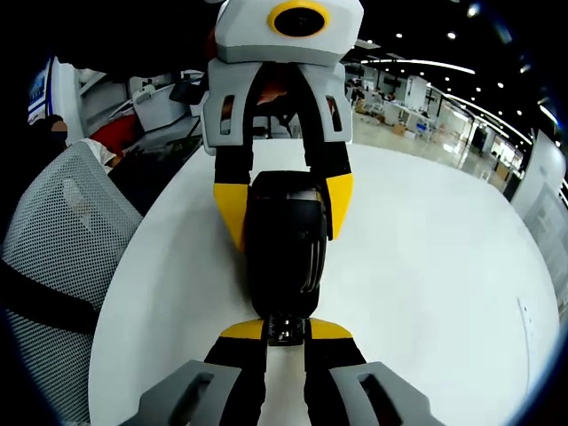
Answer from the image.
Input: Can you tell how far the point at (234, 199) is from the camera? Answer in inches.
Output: about 4.3 inches
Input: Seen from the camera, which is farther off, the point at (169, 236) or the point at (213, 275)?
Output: the point at (169, 236)
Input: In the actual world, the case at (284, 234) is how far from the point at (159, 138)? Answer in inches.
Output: about 42.2 inches
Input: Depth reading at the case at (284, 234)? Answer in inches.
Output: about 3.6 inches
